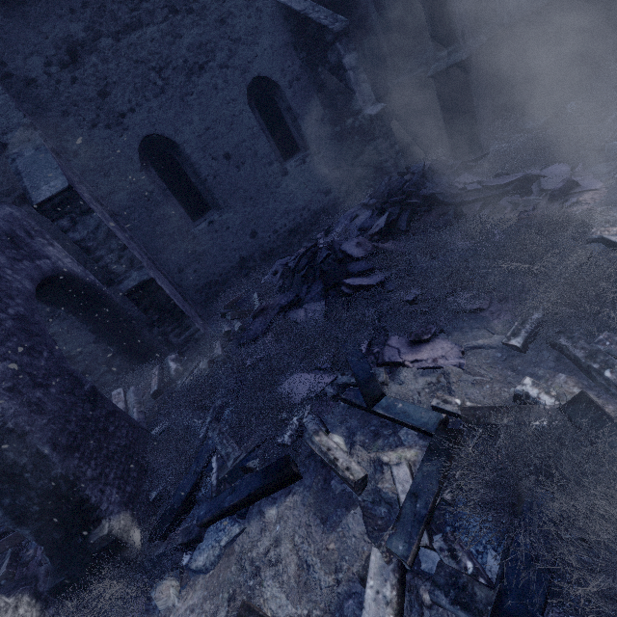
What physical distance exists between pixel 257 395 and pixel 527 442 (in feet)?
10.4

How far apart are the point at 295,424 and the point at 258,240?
5866 mm

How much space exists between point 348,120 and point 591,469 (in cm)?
833

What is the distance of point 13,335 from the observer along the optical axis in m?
3.73

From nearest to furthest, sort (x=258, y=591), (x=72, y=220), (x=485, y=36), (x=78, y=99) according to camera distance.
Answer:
(x=258, y=591) < (x=72, y=220) < (x=78, y=99) < (x=485, y=36)

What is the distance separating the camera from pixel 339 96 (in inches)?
299

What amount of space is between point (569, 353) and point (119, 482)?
5.18 meters

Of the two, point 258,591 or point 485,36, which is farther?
point 485,36

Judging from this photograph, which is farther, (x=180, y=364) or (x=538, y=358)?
(x=180, y=364)

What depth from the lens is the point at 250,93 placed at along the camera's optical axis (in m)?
7.50

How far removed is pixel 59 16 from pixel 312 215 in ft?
20.6

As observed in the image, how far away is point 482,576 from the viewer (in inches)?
81.3

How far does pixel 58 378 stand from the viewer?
398cm

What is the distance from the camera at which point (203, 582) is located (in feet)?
10.00

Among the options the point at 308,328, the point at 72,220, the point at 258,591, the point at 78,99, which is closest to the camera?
the point at 258,591

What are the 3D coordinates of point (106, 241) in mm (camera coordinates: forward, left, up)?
(5680, 3718, 1234)

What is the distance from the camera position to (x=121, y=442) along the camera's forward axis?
429 centimetres

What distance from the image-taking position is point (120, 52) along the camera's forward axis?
6.15m

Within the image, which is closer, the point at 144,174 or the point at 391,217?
the point at 391,217

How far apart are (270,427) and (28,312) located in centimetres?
364

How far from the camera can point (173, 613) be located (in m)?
2.95

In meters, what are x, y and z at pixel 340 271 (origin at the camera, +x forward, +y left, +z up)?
(5.62, -0.59, 0.68)

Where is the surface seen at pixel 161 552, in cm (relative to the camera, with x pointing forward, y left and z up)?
(337, 161, -267)
